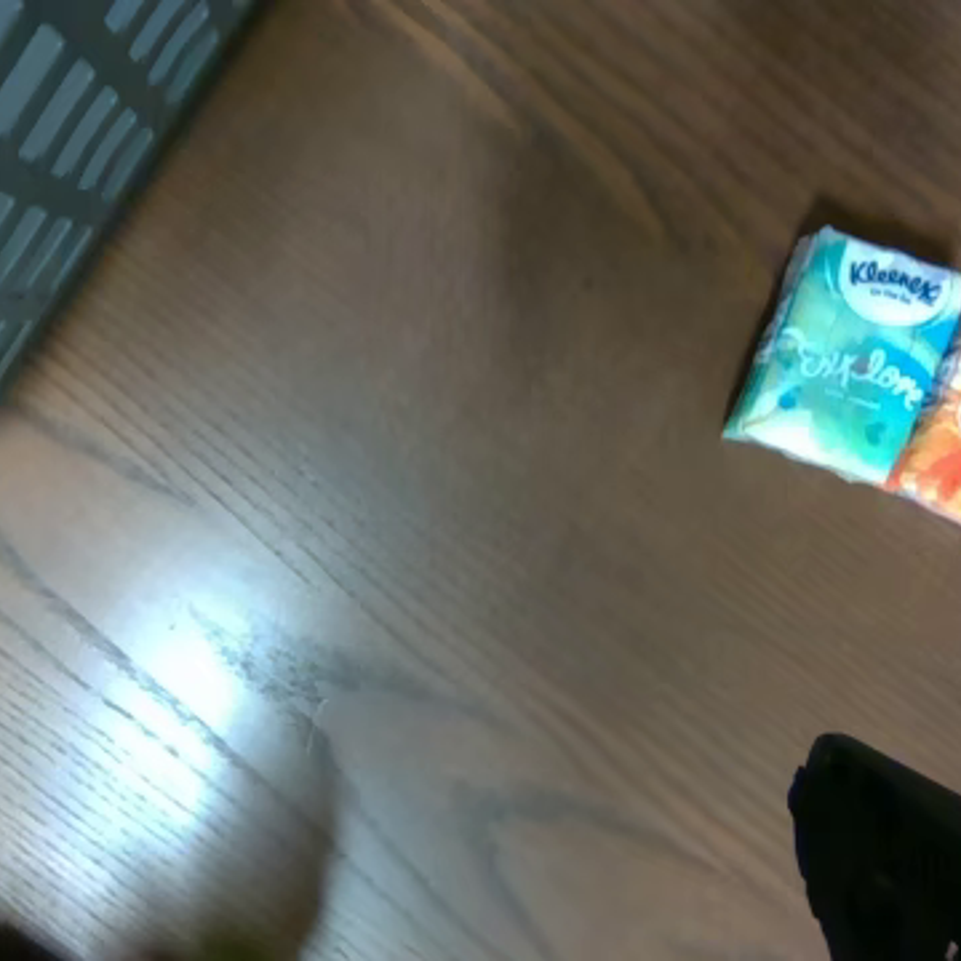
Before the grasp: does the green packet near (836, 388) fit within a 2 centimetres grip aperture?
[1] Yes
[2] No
2
